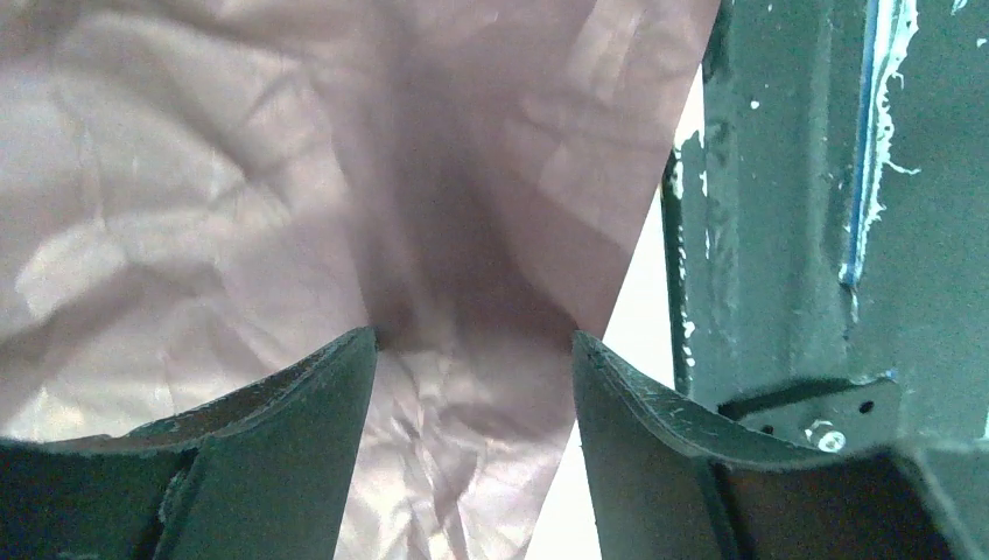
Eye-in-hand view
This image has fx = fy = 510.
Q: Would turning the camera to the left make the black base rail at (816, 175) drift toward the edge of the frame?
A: yes
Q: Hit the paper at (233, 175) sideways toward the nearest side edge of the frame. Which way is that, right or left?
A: left
